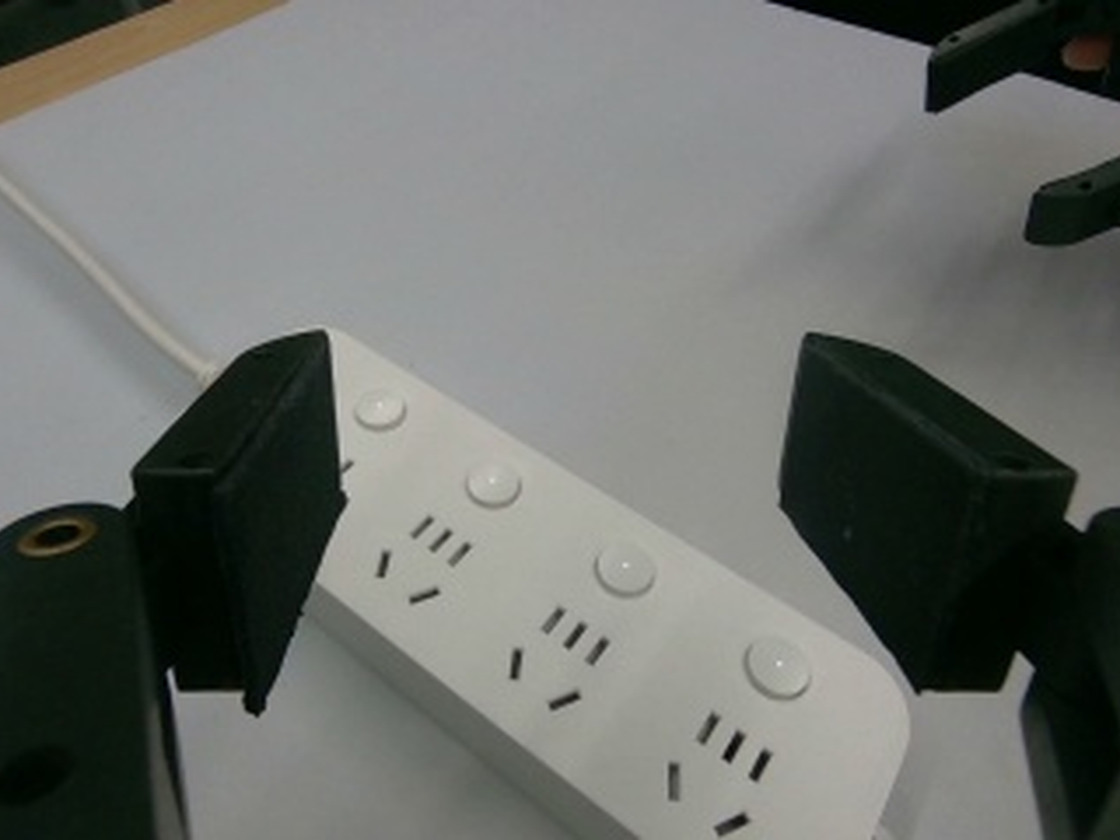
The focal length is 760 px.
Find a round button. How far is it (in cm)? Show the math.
Position in the image: (778, 670)
Endpoints: (778, 638), (778, 698)
Span in the image = 698 − 638 = 60 px
Actual span ≈ 1.4 cm
Depth = focal length × actual span ÷ span in the image = 760 × 1.4 ÷ 60 = 17.7 cm
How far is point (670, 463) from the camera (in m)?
0.253
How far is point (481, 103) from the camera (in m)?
0.399
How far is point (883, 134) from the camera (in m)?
0.385
